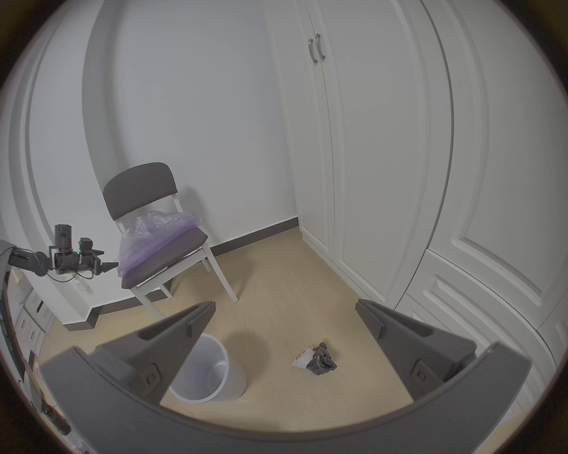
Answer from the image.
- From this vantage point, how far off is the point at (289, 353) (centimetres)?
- approx. 51.5 cm
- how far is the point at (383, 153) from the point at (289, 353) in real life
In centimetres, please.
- approx. 77.6 cm
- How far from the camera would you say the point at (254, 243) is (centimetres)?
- approx. 124.6 cm
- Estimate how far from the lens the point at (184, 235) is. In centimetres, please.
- approx. 59.7 cm
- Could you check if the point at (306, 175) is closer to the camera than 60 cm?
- no
